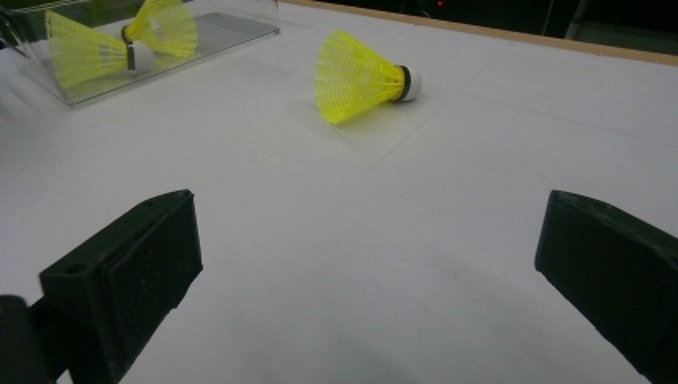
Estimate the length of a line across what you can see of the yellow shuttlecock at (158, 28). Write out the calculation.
True size ≈ 6.5 cm
Endpoints: (123, 28), (195, 28)
Size in the image = 195 − 123 = 72 px
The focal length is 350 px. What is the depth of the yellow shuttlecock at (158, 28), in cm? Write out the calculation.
Depth = focal length × true size / size in the image = 350 × 6.5 / 72 = 31.6 cm
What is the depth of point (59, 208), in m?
0.202
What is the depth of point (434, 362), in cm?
13.0
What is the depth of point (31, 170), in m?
0.231
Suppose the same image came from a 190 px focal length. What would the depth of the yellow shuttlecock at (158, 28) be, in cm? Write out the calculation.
Depth = focal length × true size / size in the image = 190 × 6.5 / 72 = 17.2 cm
